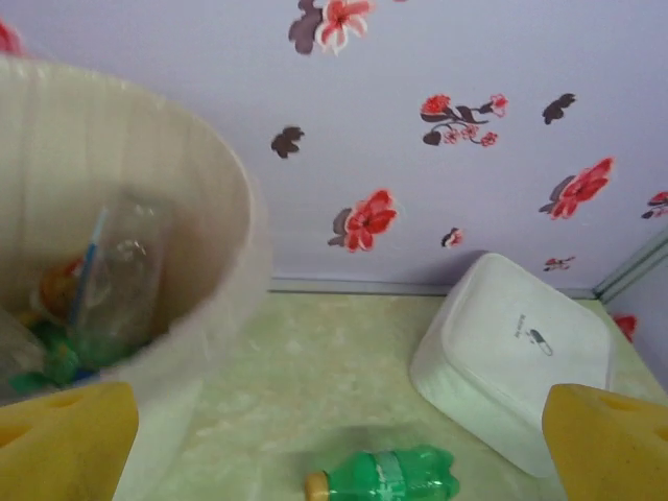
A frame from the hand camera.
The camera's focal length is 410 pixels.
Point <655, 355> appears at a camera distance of 30.6 in.
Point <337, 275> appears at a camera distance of 25.6 in.
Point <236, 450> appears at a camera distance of 17.0 in.
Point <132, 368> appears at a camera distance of 6.7 in.
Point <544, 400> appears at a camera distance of 19.1 in.
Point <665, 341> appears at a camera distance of 30.0 in.
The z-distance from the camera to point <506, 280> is 24.3 in.
